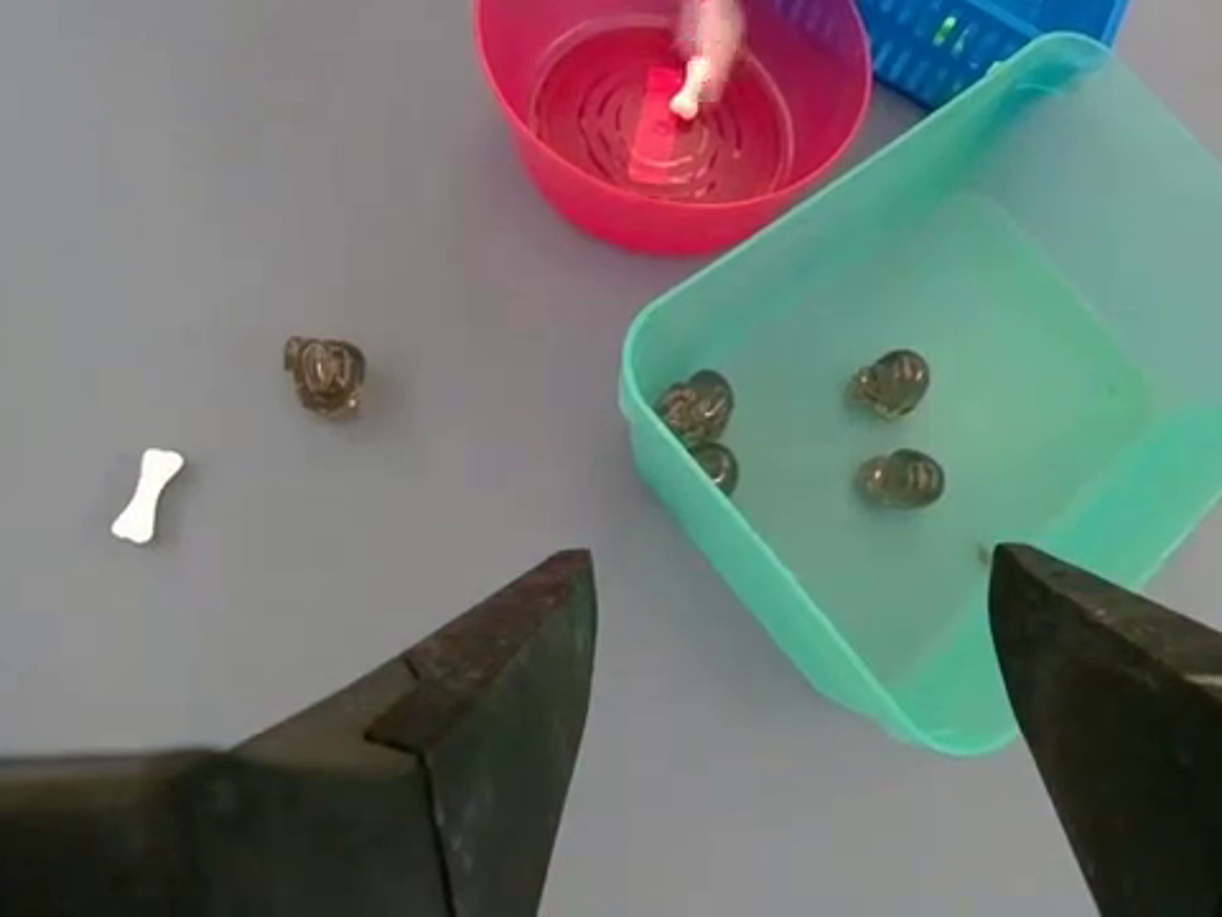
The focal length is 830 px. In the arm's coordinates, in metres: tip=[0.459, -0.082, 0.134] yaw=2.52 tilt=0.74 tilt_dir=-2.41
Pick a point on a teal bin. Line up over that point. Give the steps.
Teal bin: at (1093, 436)
Where the gripper would land: (656, 686)
Error right in the image ≈ 0.149 m
Error up in the image ≈ 0.084 m
Image right, in the arm's axes = (cos(yaw), sin(yaw)) = (cos(2.52), sin(2.52)) = (-0.813, 0.582)
Image up, in the arm's axes = (-sin(yaw), cos(yaw)) = (-0.582, -0.813)
Move = error right × image right + error up × image up = 0.149 × (-0.813, 0.582) + 0.084 × (-0.582, -0.813) = (-0.170, 0.018) m
Target = tip + move = (0.459, -0.082) + (-0.170, 0.018) = (0.289, -0.064) m
Length of the move = √((-0.170)² + 0.018²) = 0.171 m
Lined up before moving (within 0.02 m)? 0.171 ≥ 0.02, so no
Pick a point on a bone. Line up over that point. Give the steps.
Bone: at (688, 98)
Where the gripper would land: (656, 686)
Error right in the image ≈ 0.004 m
Error up in the image ≈ 0.191 m
Image right, in the arm's axes = (cos(yaw), sin(yaw)) = (cos(2.52), sin(2.52)) = (-0.813, 0.582)
Image up, in the arm's axes = (-sin(yaw), cos(yaw)) = (-0.582, -0.813)
Move = error right × image right + error up × image up = 0.004 × (-0.813, 0.582) + 0.191 × (-0.582, -0.813) = (-0.114, -0.153) m
Target = tip + move = (0.459, -0.082) + (-0.114, -0.153) = (0.345, -0.235) m
Length of the move = √((-0.114)² + (-0.153)²) = 0.191 m
Lined up before moving (within 0.02 m)? 0.191 ≥ 0.02, so no
